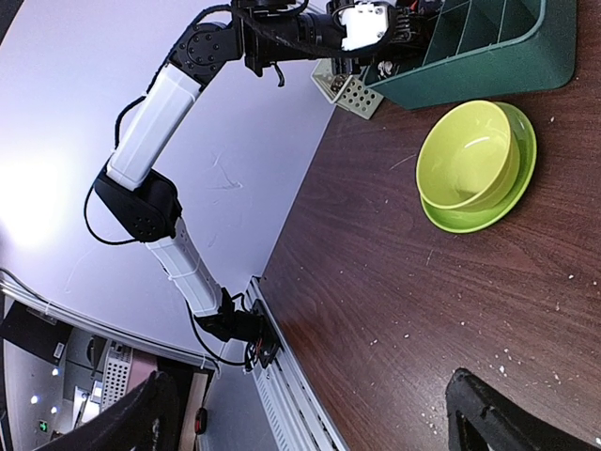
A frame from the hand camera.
less depth (point column 263, row 423 vs point column 123, row 155) ... point column 123, row 155
closer to camera (point column 274, row 395 vs point column 127, row 421) ... point column 127, row 421
point column 294, row 166 depth estimate ... 816 mm
point column 476, row 334 camera depth ... 241 mm
point column 476, row 334 → point column 296, row 154 length ... 657 mm
estimated depth of point column 296, row 154 ... 812 mm
distance between point column 274, row 395 and point column 263, row 423 ... 64 mm
